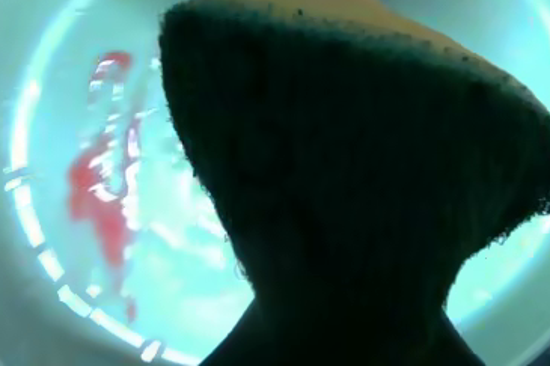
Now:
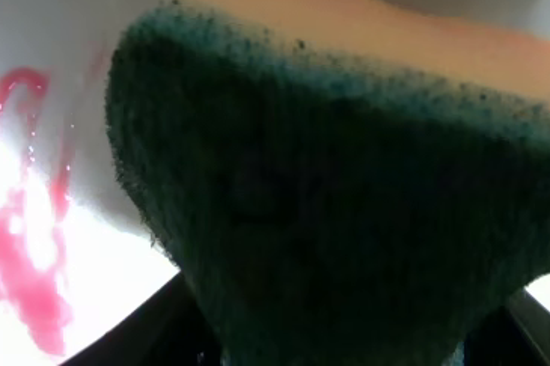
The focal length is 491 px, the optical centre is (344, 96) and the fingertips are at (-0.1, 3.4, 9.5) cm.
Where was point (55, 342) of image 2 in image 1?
[119, 258]
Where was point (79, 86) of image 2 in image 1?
[151, 63]
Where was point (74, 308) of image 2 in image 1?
[131, 230]
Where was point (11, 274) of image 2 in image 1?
[90, 201]
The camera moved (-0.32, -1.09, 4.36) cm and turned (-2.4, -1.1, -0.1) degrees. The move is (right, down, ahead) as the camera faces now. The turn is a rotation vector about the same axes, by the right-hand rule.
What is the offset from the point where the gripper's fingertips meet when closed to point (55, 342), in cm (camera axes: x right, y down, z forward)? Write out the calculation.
Match in image 1: (119, 258)
Lens distortion: small
Corrected for the turn = (119, 258) rotated by (2.4, 1.1, 0.1) degrees = (133, 234)
Shift in y = 234 - 342 = -108 px
Pixels from centre = 234 - 96 = 138 px
Depth = (focal length * move down - pixels from centre * move ahead) / shift = (491 * (-1.09) - 138 * 4.36) / (-108) = (-535.19 - 601.68) / (-108) = -1136.87 / (-108) = 10.5 cm
Right of the camera = (x - centre x) * depth / focal length = (55 - 344) * 10.5 / 491 = -6.2 cm
Down from the camera = (y - centre y) * depth / focal length = (342 - 96) * 10.5 / 491 = 5.3 cm
From the fingertips = (right, down, depth) - fingertips = (-6.2, 5.3, 10.5) - (-0.1, 3.4, 9.5) = (-6.1, 1.9, 1.0) cm
Between the fingers? no
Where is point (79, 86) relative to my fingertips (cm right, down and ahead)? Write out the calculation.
Match in image 1: (151, 63)
Lens distortion: small
Corrected for the turn = (151, 63) rotated by (2.4, 1.1, 0.1) degrees = (161, 42)
Shift in x = 161 - 79 = 82 px
Pixels from centre = 161 - 344 = -183 px
Depth = (focal length * move right - pixels from centre * move ahead) / shift = (491 * (-0.32) - (-183) * 4.36) / 82 = (-157.12 - (-797.88)) / 82 = 640.76 / 82 = 7.8 cm
Right of the camera = (x - centre x) * depth / focal length = (79 - 344) * 7.8 / 491 = -4.2 cm
Down from the camera = (y - centre y) * depth / focal length = (86 - 96) * 7.8 / 491 = -0.2 cm
From the fingertips = (right, down, depth) - fingertips = (-4.2, -0.2, 7.8) - (-0.1, 3.4, 9.5) = (-4.1, -3.6, -1.7) cm
Between the fingers? no
